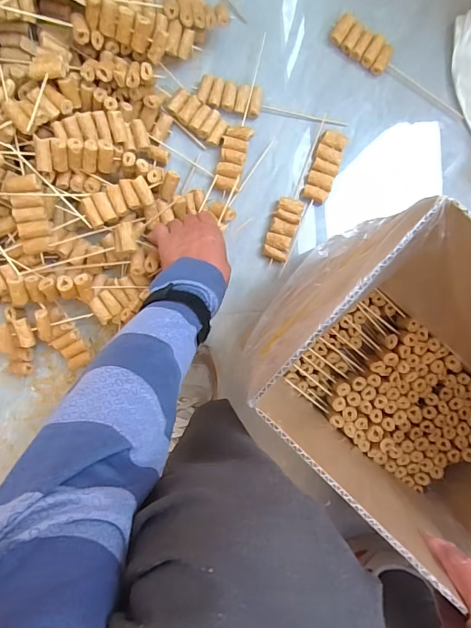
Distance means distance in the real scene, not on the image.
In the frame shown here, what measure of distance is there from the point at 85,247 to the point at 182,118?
0.23m

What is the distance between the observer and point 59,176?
50.9 cm

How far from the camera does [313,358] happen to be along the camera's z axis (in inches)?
21.66

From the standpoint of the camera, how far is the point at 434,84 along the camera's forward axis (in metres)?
0.58

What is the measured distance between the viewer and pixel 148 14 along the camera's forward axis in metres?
0.51

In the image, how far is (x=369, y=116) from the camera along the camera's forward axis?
0.58m

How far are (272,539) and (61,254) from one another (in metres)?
0.49

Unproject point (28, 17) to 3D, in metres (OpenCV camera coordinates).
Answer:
(-0.256, -0.366, 0.485)

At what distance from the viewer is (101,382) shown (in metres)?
0.26

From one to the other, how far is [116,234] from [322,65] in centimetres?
38.5

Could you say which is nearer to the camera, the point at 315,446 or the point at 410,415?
the point at 315,446

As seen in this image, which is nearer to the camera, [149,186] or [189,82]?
[149,186]

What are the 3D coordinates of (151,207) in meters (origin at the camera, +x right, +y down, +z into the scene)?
(-0.115, -0.144, 0.532)

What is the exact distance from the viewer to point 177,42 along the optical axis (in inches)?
20.90

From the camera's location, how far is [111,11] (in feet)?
1.59

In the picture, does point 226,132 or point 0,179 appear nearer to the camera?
point 0,179

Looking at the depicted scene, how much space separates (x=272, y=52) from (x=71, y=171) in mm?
331

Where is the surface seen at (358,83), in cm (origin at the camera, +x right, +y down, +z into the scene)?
(17.9, -33.7, 57.3)

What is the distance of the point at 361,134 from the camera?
58.7cm

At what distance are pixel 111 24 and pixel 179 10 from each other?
0.09 m

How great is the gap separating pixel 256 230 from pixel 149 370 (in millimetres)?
355
